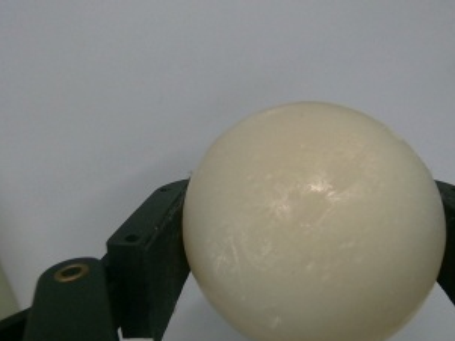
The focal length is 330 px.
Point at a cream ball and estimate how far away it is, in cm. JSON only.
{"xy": [313, 215], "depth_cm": 7.0}
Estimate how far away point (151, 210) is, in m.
0.079
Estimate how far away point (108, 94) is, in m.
0.217
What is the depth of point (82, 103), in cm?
21.3
